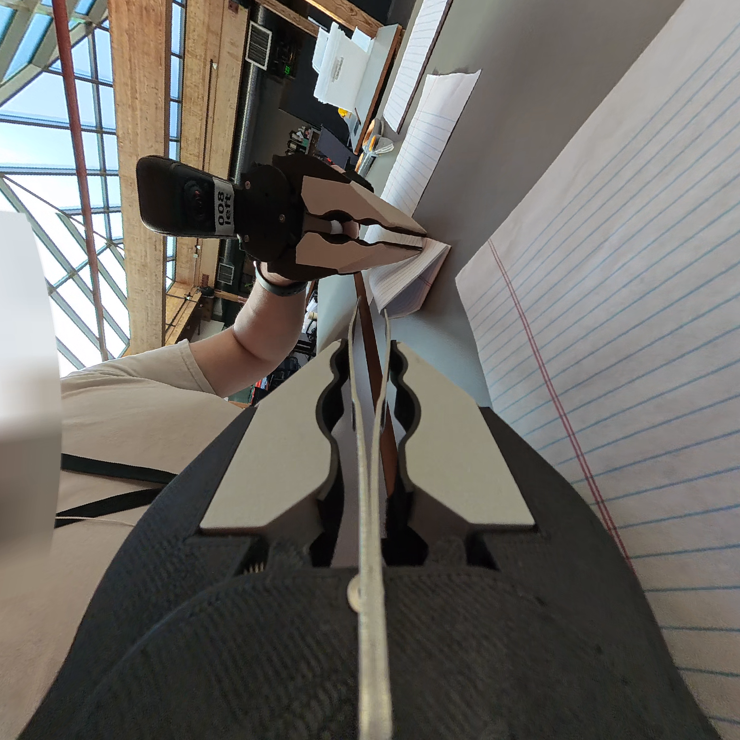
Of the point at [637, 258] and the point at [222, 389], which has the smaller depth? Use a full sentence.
The point at [637, 258] and the point at [222, 389] differ in depth, and the closer of them is the point at [637, 258].

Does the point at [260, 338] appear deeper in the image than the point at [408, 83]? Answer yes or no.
yes

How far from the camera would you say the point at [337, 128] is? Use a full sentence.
The z-distance from the camera to the point at [337, 128] is 469.0 cm.

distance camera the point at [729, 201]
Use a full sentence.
The scene depth at the point at [729, 201] is 7.5 cm.

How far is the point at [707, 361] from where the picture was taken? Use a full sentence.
Relative to the camera, the point at [707, 361] sits at a depth of 7.2 cm.

